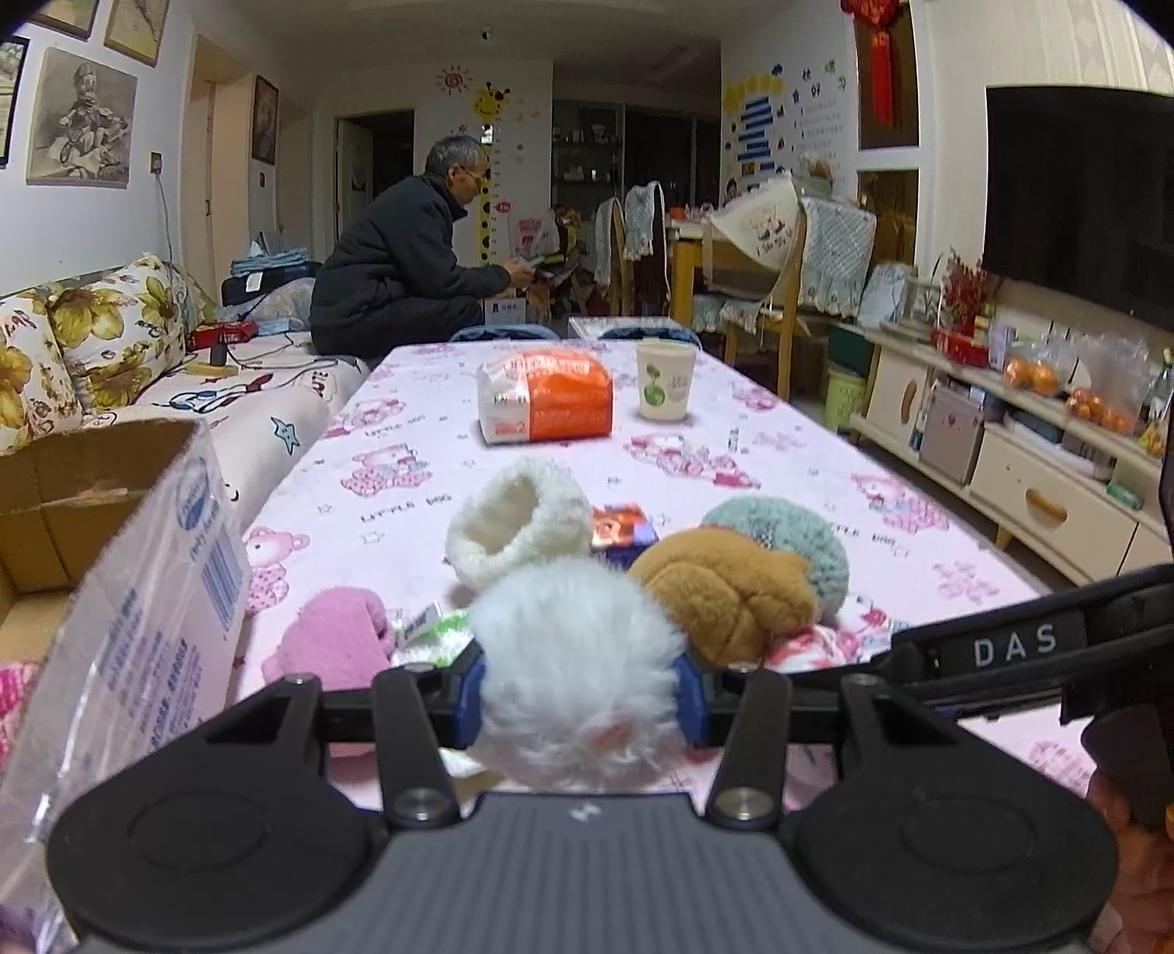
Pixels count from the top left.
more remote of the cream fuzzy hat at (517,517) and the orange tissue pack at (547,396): The orange tissue pack
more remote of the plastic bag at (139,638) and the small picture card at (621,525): The small picture card
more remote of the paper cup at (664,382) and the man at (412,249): The man
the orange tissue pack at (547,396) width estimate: 10.9 centimetres
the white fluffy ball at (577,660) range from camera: 11.1 centimetres
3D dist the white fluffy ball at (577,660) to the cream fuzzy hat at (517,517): 13.9 centimetres
